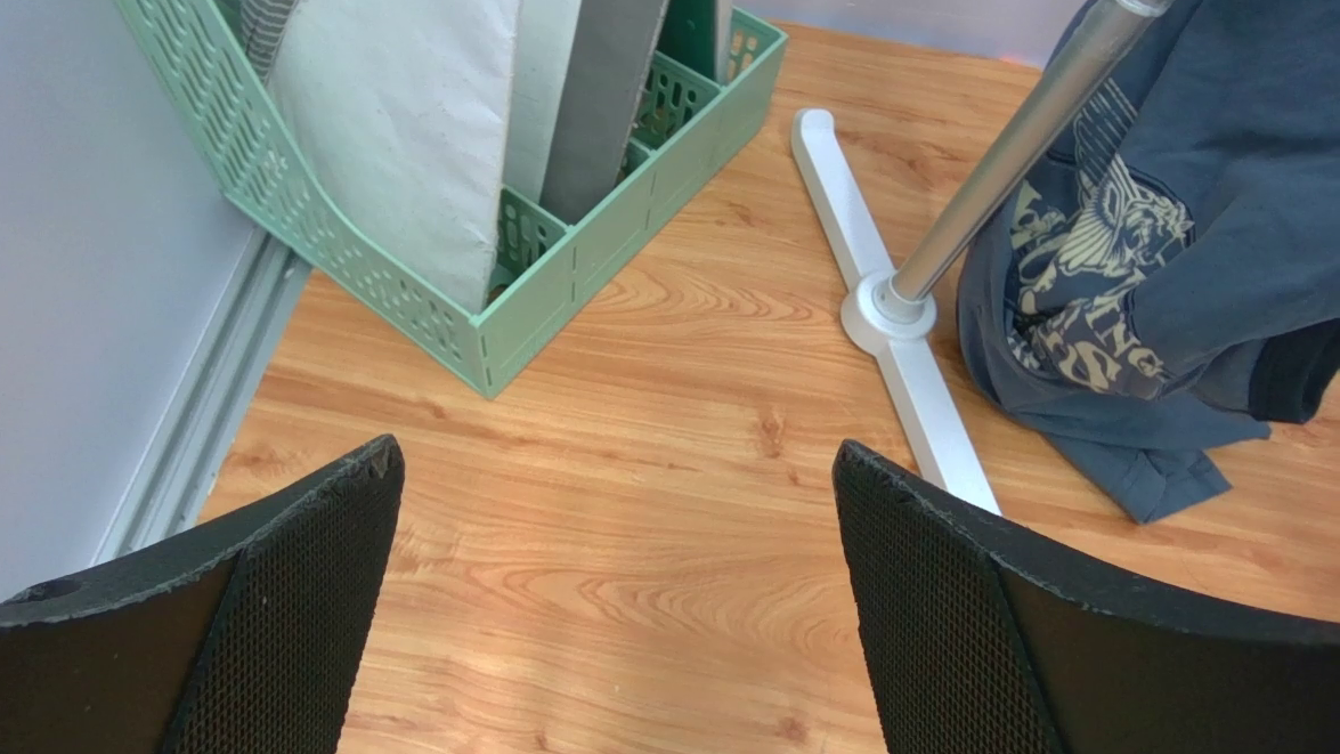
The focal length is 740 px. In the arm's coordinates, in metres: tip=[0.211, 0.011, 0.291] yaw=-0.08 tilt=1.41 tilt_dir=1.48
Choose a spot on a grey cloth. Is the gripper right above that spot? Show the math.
Grey cloth: pixel (1083, 333)
Going straight down, the gripper lands at: (582, 668)
Error right in the image ≈ 0.228 m
Error up in the image ≈ 0.131 m
Image right, in the arm's axes = (cos(yaw), sin(yaw)) = (cos(-0.08), sin(-0.08)) = (0.997, -0.080)
Image up, in the arm's axes = (-sin(yaw), cos(yaw)) = (0.080, 0.997)
Move = error right · image right + error up · image up = 0.228 · (0.997, -0.080) + 0.131 · (0.080, 0.997) = (0.238, 0.112) m
Target = tip + move = (0.211, 0.011) + (0.238, 0.112) = (0.449, 0.123) m
Length of the move = √(0.238² + 0.112²) = 0.263 m
Lined up (within 0.02 m)? 0.263 ≥ 0.02, so no
